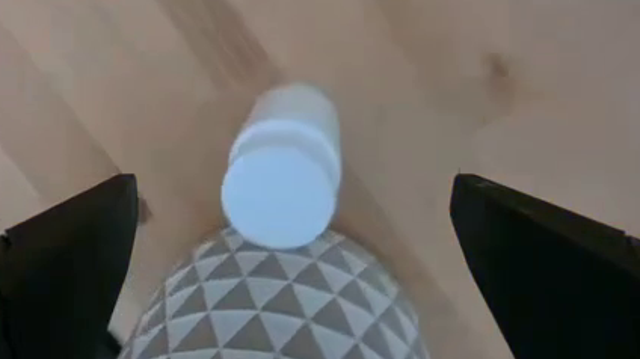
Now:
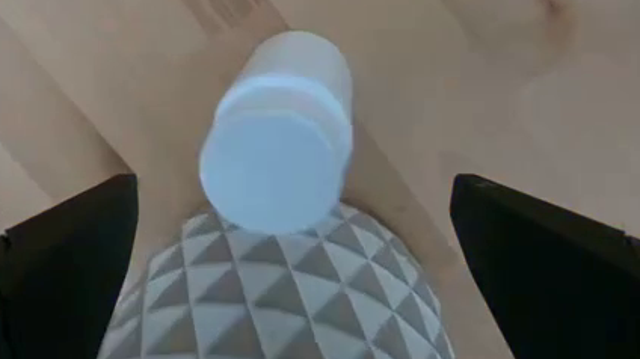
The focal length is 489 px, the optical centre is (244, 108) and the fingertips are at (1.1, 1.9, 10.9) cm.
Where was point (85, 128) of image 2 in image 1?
[103, 162]
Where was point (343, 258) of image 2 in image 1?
[333, 275]
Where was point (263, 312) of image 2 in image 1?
[270, 315]
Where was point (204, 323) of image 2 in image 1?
[221, 325]
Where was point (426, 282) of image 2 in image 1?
[404, 297]
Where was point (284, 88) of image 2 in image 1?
[288, 131]
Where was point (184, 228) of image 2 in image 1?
[195, 252]
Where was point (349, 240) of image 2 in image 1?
[338, 261]
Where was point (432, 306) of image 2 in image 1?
[410, 317]
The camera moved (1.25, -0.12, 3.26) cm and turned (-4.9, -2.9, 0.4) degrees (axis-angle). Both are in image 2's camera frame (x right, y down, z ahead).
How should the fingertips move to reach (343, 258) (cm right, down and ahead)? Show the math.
Match in image 1: (333, 275)
Lens distortion: small
Without the rotation = (333, 275) rotated by (4.9, 2.9, -0.4) degrees = (357, 230)
Disparity in y = 230 − 258 = -28 px
Pixels from centre = 230 − 108 = 122 px
Depth = (focal length × move down − pixels from centre × move ahead) ÷ disparity = (489 × (-0.12) − 122 × 3.26) ÷ (-28) = (-58.68 − 397.72) ÷ (-28) = -456.4 ÷ (-28) = 16.3 cm
Right of the camera = (x − centre x) × depth ÷ focal length = (343 − 244) × 16.3 ÷ 489 = 3.3 cm
Down from the camera = (y − centre y) × depth ÷ focal length = (258 − 108) × 16.3 ÷ 489 = 5.0 cm
From the fingertips = (right, down, depth) − fingertips = (3.3, 5.0, 16.3) − (1.1, 1.9, 10.9) = (2.2, 3.1, 5.4) cm
Between the fingers? no
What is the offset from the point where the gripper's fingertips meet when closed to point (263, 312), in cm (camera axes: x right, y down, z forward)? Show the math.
Match in image 1: (270, 315)
Lens distortion: small
Without the rotation = (270, 315) rotated by (4.9, 2.9, -0.4) degrees = (295, 268)
Disparity in y = 268 − 312 = -44 px
Pixels from centre = 268 − 108 = 160 px
Depth = (focal length × move down − pixels from centre × move ahead) ÷ disparity = (489 × (-0.12) − 160 × 3.26) ÷ (-44) = (-58.68 − 521.6) ÷ (-44) = -580.28 ÷ (-44) = 13.2 cm
Right of the camera = (x − centre x) × depth ÷ focal length = (263 − 244) × 13.2 ÷ 489 = 0.5 cm
Down from the camera = (y − centre y) × depth ÷ focal length = (312 − 108) × 13.2 ÷ 489 = 5.5 cm
From the fingertips = (right, down, depth) − fingertips = (0.5, 5.5, 13.2) − (1.1, 1.9, 10.9) = (-0.6, 3.6, 2.3) cm
Between the fingers? no
